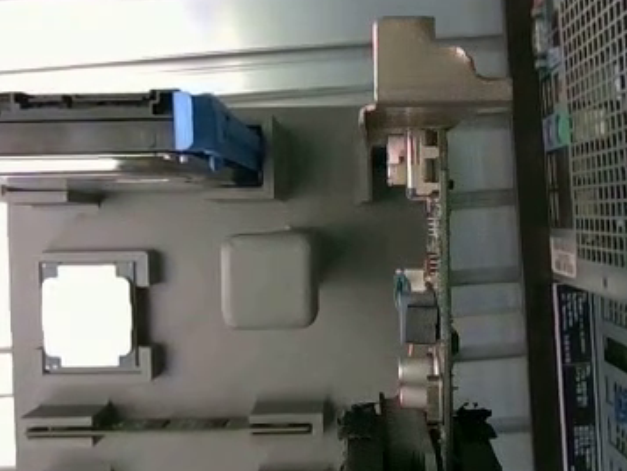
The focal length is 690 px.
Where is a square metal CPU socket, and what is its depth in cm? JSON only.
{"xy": [92, 289], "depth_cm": 33.3}
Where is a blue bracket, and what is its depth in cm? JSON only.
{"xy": [206, 130], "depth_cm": 19.8}
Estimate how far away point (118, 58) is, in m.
0.352
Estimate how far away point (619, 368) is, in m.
0.318
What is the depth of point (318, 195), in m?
0.351
